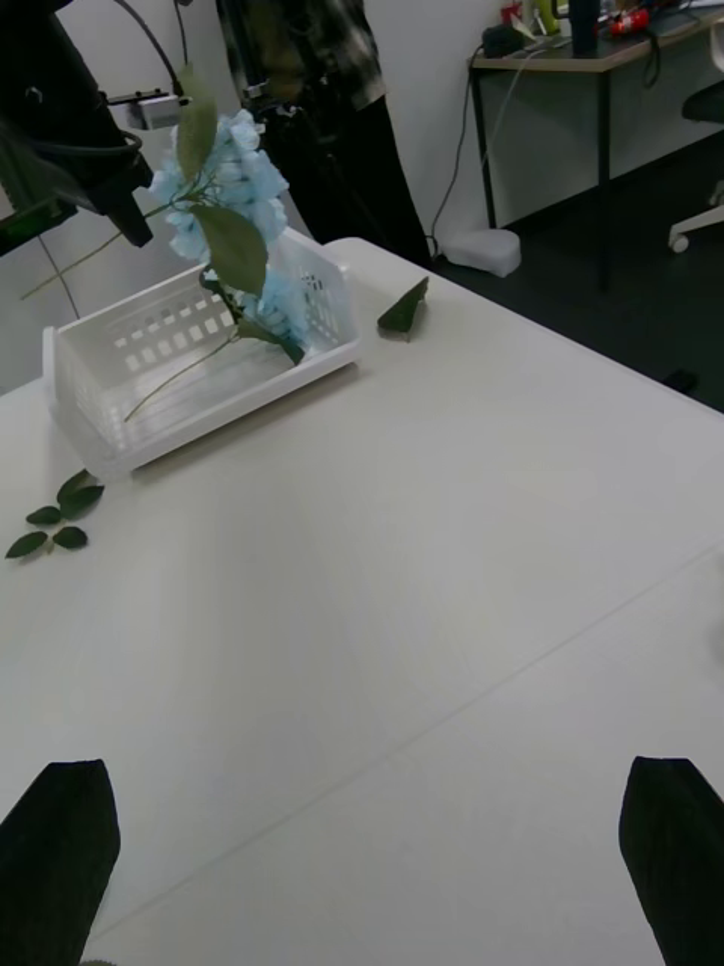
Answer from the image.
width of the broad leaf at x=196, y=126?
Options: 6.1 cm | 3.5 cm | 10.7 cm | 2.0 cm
3.5 cm
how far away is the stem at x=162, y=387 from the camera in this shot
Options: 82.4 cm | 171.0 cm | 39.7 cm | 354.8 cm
82.4 cm
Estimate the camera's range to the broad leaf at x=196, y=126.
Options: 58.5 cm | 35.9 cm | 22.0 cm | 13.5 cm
58.5 cm
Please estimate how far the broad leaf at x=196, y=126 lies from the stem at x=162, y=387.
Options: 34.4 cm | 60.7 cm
34.4 cm
